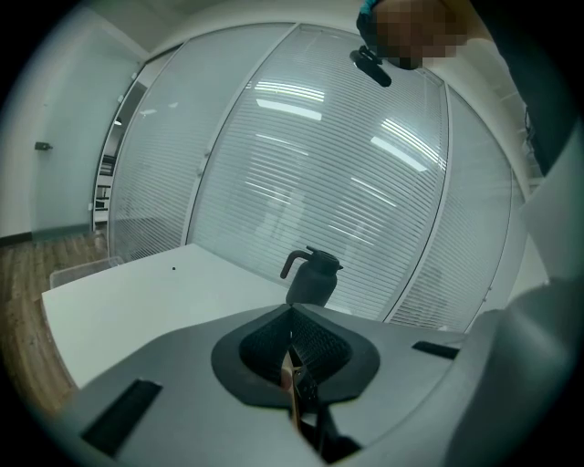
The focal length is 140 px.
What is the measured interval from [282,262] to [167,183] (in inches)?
29.79

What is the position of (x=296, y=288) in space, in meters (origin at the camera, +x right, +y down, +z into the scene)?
(0.013, 0.180, 0.435)

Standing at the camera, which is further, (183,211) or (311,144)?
(183,211)

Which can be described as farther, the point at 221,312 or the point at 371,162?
the point at 371,162

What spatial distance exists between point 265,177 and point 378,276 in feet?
2.21

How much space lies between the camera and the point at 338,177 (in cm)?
51.9

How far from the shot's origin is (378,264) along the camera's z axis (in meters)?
0.56

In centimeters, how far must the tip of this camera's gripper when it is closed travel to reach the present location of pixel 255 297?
39.1

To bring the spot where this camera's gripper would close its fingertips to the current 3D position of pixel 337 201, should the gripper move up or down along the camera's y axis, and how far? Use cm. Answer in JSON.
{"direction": "up", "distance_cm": 18.7}

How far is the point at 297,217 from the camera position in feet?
1.83

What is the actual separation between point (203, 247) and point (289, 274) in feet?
1.48

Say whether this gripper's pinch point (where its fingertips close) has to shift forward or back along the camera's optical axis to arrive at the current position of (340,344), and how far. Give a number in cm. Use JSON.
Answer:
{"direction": "back", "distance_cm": 5.5}

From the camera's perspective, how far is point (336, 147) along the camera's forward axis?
50.0cm

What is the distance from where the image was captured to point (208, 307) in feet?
1.03

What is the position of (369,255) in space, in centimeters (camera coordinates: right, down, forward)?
(33.7, 9.6, 55.5)

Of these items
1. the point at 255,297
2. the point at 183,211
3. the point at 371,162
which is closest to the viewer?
the point at 255,297

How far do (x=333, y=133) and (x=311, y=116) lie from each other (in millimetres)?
125

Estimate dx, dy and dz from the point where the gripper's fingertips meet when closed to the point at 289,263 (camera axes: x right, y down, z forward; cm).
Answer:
(-1.6, 4.3, 34.0)

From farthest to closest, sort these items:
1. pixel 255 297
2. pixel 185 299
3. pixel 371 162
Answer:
pixel 371 162
pixel 255 297
pixel 185 299

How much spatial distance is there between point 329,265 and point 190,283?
1.462 feet

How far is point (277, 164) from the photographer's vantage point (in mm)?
532

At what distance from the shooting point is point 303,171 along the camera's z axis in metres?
0.53

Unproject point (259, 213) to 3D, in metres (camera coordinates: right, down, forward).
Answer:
(-0.138, -0.086, 0.569)

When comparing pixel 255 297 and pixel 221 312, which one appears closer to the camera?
pixel 221 312

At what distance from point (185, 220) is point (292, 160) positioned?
1.922ft

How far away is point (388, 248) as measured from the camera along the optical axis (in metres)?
0.54

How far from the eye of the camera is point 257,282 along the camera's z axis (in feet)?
1.76
